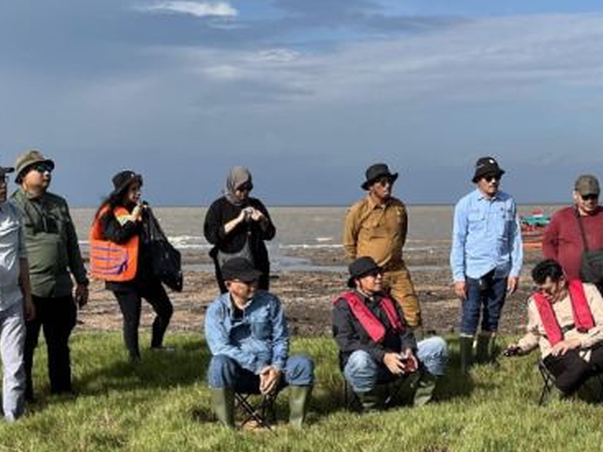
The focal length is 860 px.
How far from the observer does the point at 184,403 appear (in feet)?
27.2

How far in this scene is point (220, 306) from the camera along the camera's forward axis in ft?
25.5

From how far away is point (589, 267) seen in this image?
8.81 m

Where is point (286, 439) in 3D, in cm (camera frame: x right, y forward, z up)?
(-11, 703, -173)

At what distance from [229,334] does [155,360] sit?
2.74 metres

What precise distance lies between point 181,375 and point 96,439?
2.43 m

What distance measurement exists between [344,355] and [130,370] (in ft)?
9.75

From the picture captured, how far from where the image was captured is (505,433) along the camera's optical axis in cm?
684

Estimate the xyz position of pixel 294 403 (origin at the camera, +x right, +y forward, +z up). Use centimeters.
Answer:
(-5, 764, -157)

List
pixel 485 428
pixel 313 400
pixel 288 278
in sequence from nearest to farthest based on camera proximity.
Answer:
pixel 485 428 → pixel 313 400 → pixel 288 278

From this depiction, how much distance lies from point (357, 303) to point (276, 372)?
3.80 feet

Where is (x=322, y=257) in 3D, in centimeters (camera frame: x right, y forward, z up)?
(110, 4281, -156)

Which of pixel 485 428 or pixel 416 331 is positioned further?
pixel 416 331

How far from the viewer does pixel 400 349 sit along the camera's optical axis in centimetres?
818

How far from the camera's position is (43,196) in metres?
8.70

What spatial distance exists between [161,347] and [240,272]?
3693 millimetres

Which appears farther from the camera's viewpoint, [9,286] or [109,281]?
[109,281]

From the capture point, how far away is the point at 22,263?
8.17 m

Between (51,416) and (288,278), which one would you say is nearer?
(51,416)

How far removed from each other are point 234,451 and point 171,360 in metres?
3.59

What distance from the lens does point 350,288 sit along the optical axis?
869 centimetres

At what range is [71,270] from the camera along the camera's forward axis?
898cm

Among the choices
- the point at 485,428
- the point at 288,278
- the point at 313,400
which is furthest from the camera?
the point at 288,278
